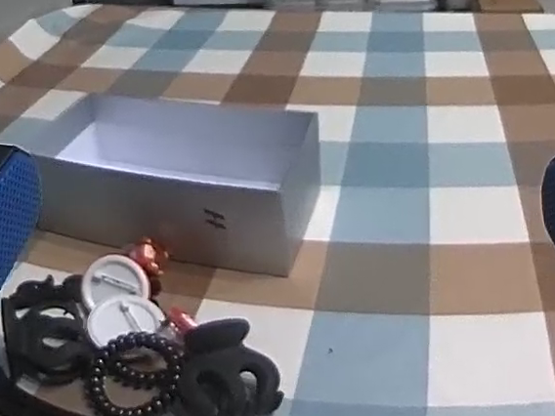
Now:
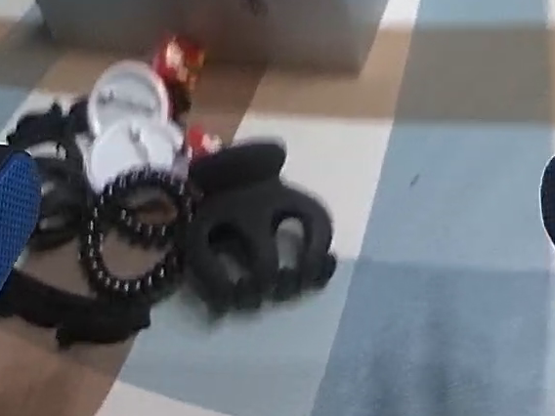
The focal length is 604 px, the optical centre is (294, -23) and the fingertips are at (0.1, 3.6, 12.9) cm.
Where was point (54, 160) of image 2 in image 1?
[62, 321]
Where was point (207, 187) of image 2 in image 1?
[194, 348]
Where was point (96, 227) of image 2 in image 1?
[100, 371]
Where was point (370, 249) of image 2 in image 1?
[302, 393]
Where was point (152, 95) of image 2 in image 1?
[136, 280]
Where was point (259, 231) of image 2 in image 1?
[231, 377]
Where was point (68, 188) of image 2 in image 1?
[77, 345]
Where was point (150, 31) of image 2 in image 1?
[126, 232]
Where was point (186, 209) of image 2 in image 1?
[173, 361]
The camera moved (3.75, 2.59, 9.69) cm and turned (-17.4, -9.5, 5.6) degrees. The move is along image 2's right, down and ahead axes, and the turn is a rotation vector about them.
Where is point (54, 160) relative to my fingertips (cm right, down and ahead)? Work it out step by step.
In image 1: (62, 321)
Lens distortion: too large to triangulate
Estimated depth ~ 21.1 cm
Right of the camera ~ -9.2 cm
Down from the camera ~ 7.0 cm
From the fingertips = (right, down, depth) - fingertips = (-9.2, 7.0, 21.1) - (0.1, 3.6, 12.9) = (-9.3, 3.4, 8.2) cm
Between the fingers? no
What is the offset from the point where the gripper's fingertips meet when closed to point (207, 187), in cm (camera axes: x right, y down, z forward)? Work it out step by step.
In image 1: (194, 348)
Lens distortion: too large to triangulate
Estimated depth ~ 18.0 cm
Right of the camera ~ -2.7 cm
Down from the camera ~ 6.6 cm
From the fingertips = (right, down, depth) - fingertips = (-2.7, 6.6, 18.0) - (0.1, 3.6, 12.9) = (-2.8, 3.0, 5.1) cm
Between the fingers? no
